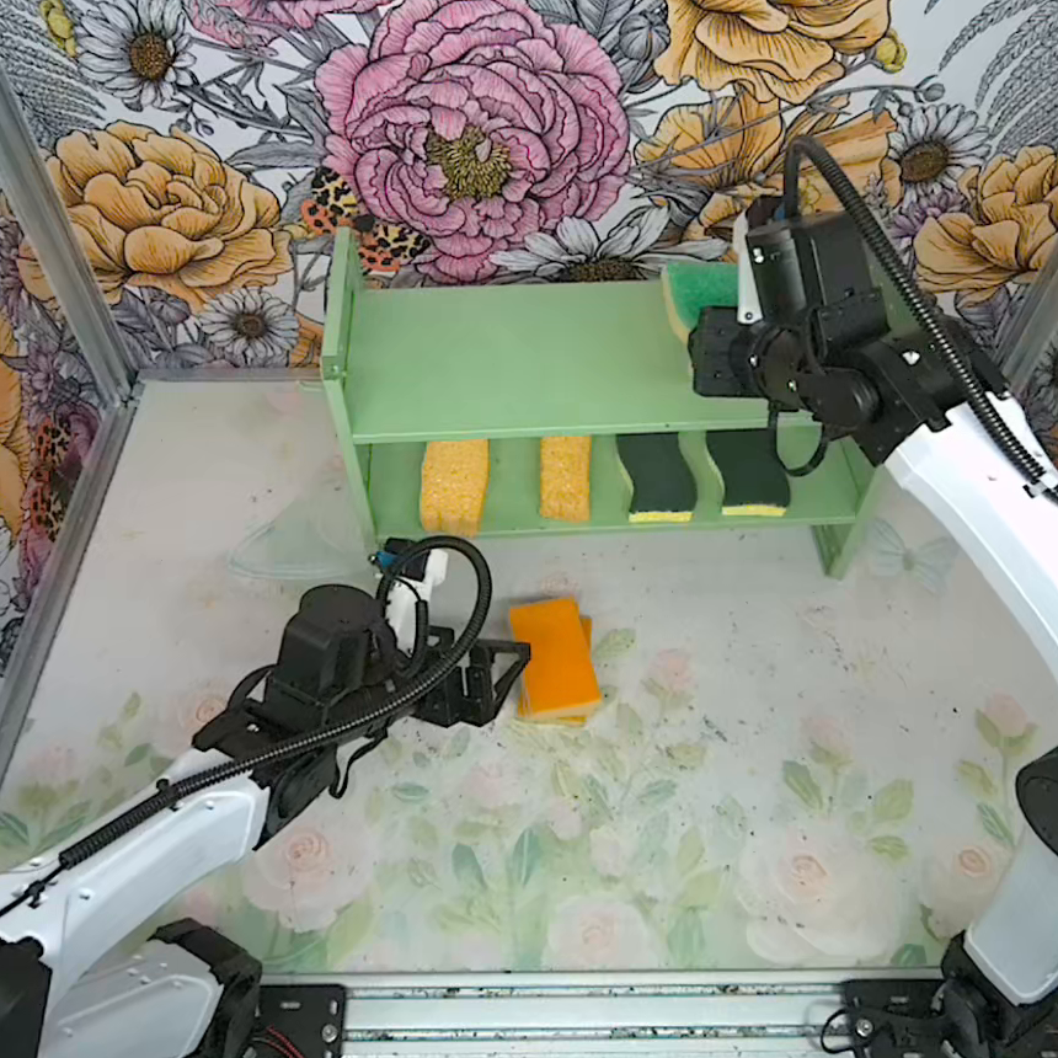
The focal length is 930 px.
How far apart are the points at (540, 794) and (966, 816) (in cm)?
39.7
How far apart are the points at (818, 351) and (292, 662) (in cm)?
40.7
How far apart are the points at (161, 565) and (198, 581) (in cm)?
5.3
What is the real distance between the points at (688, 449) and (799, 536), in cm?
19.4
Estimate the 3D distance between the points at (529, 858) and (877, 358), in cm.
56.3
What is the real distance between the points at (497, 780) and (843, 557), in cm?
42.5
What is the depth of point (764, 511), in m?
0.930
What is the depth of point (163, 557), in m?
1.060
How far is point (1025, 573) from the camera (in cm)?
49.2
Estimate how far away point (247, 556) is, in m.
1.071
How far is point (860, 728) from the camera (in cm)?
92.7
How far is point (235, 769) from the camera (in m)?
0.567
